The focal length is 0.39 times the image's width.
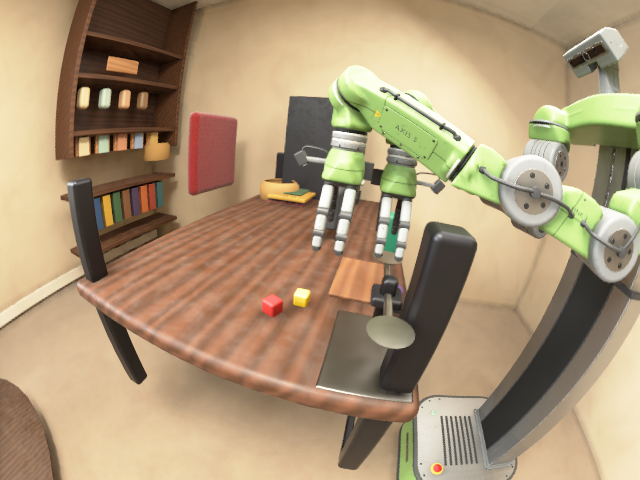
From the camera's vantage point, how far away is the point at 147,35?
1.380 metres

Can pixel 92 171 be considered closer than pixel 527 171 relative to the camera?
No

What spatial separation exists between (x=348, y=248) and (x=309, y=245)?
136mm

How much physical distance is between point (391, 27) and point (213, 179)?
69.50 inches

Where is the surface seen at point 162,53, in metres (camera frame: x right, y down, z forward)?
(-1.335, -1.581, 1.415)

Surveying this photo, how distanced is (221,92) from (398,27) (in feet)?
5.208

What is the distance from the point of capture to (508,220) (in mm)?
1683

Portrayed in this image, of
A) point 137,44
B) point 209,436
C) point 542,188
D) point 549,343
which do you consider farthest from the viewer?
point 137,44

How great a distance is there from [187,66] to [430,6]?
7.401 feet

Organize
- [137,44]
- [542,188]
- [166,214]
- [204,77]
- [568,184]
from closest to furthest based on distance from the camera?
[542,188]
[137,44]
[568,184]
[204,77]
[166,214]

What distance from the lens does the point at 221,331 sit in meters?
0.426

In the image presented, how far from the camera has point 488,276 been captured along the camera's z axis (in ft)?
6.159

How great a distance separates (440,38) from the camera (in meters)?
1.335

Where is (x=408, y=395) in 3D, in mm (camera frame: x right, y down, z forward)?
(139, 245, 327)

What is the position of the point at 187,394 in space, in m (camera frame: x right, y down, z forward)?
(-0.652, 0.760, 0.954)

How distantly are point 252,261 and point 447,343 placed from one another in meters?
1.497

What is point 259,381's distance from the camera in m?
0.345

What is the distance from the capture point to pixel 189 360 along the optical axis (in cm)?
37.2

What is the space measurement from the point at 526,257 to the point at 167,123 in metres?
3.538

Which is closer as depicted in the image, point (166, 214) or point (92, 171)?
point (92, 171)

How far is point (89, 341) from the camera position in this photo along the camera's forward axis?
1020 millimetres

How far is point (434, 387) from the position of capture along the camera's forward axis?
1.147 metres

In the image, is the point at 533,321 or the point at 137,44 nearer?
the point at 137,44
